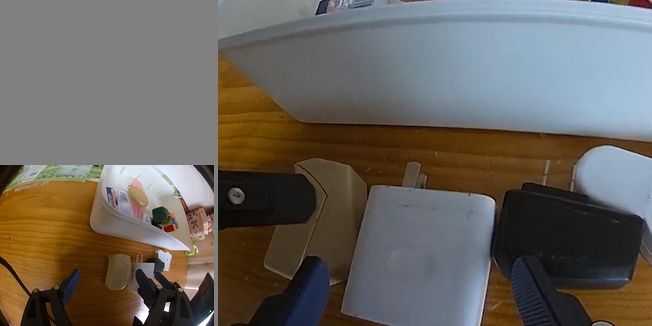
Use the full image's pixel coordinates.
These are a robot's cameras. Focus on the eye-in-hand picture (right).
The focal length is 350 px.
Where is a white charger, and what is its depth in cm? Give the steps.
Location: (422, 257)
Endpoints: (355, 246), (490, 271)
Apparent size = √((490 - 355)² + (271 - 246)²) = 137 px
Actual size ≈ 5.4 cm
Distance = focal length × actual size / apparent size = 350 × 5.4 / 137 = 13.8 cm
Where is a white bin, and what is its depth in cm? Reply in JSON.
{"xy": [529, 77], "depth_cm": 12.6}
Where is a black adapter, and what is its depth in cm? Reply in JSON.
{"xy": [569, 243], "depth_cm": 12.2}
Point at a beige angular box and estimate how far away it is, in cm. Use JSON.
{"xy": [332, 217], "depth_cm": 15.1}
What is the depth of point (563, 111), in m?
0.145
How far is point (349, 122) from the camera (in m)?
0.197
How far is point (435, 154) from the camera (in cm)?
18.1
